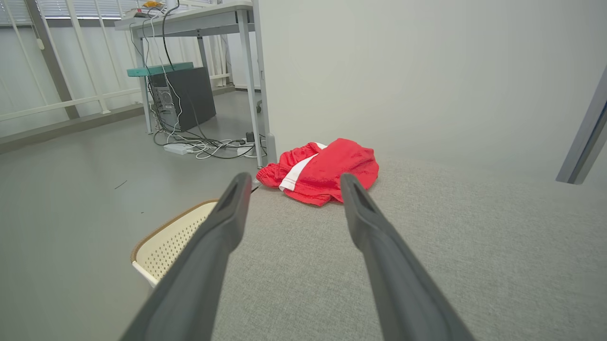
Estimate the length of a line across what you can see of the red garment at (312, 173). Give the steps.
True size ≈ 20.6 cm
Edge pixels: (261, 182), (377, 164)
Size in the image = √((377 - 261)² + (182 - 164)²) = 117 px
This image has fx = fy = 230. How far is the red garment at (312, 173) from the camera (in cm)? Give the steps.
Distance from the camera = focal length × true size / size in the image = 230 × 20.6 / 117 = 40.5 cm
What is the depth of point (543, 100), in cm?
55.3
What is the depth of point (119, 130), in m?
2.128
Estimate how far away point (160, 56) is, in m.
2.311
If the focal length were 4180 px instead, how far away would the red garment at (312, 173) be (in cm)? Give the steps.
Distance from the camera = focal length × true size / size in the image = 4180 × 20.6 / 117 = 736.0 cm
